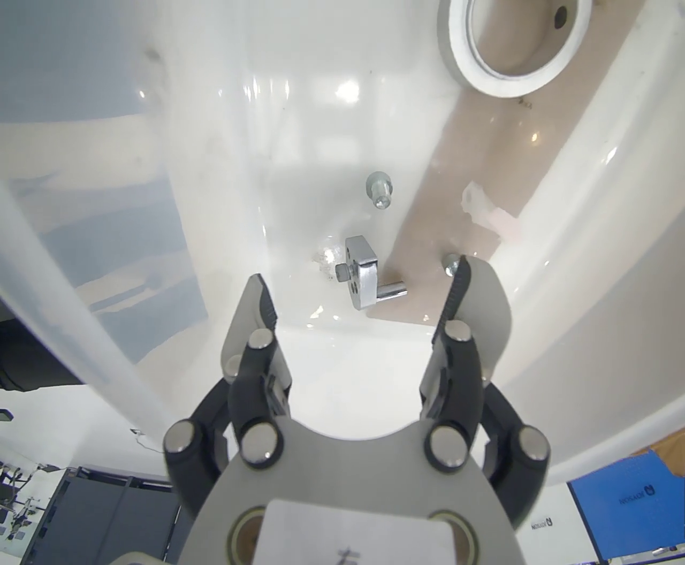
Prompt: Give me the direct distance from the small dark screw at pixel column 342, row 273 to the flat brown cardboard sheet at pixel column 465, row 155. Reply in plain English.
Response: The flat brown cardboard sheet at pixel column 465, row 155 lies at a distance from the small dark screw at pixel column 342, row 273 of about 8.5 centimetres.

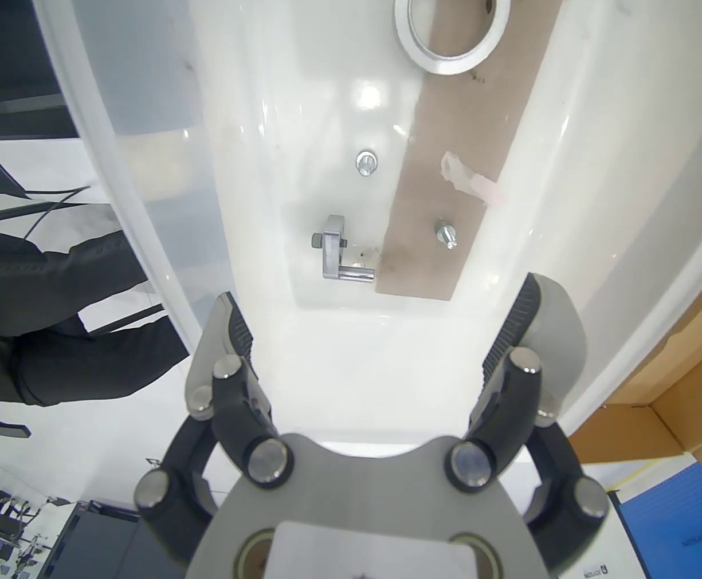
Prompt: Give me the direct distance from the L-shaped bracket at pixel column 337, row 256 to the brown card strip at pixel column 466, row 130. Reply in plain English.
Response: The brown card strip at pixel column 466, row 130 lies at a distance from the L-shaped bracket at pixel column 337, row 256 of about 10.6 centimetres.

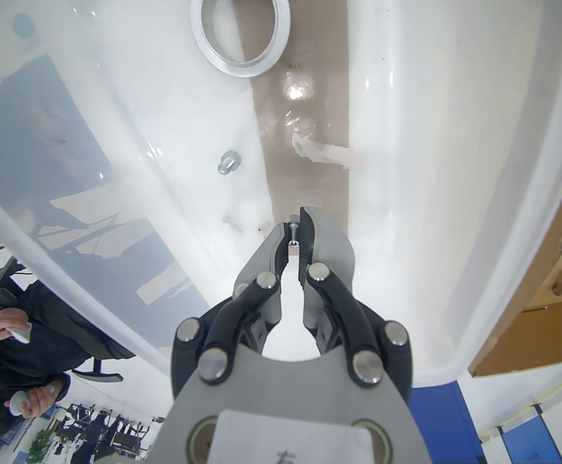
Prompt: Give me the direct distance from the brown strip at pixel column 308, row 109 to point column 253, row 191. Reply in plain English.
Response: Point column 253, row 191 lies at a distance from the brown strip at pixel column 308, row 109 of about 7.0 centimetres.

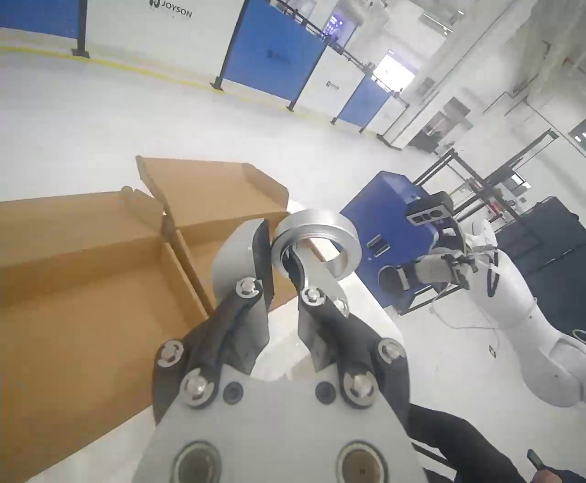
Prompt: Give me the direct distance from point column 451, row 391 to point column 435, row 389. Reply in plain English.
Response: Point column 435, row 389 lies at a distance from point column 451, row 391 of about 23.0 centimetres.

